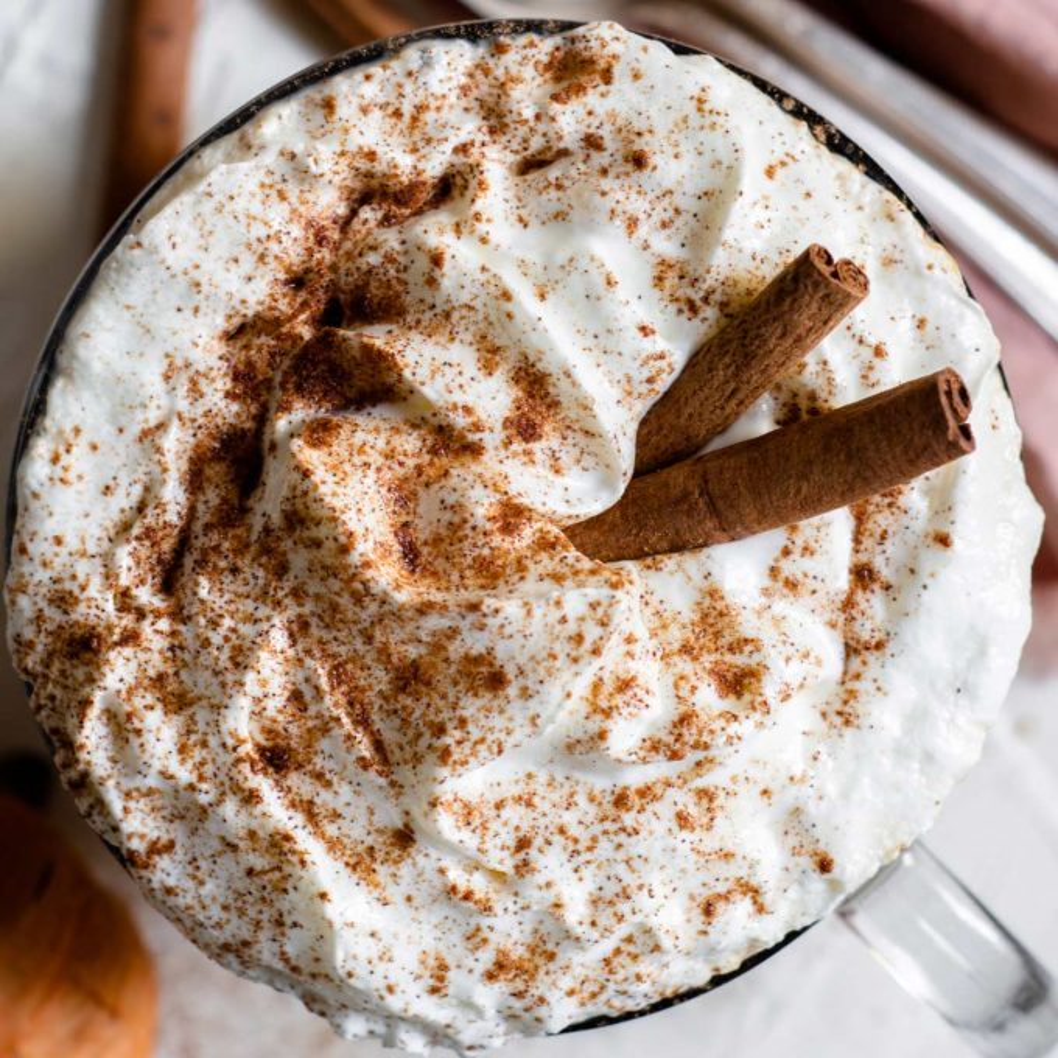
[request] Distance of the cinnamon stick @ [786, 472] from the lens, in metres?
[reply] Roughly 0.190 metres
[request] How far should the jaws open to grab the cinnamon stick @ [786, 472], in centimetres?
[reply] Roughly 0.9 centimetres
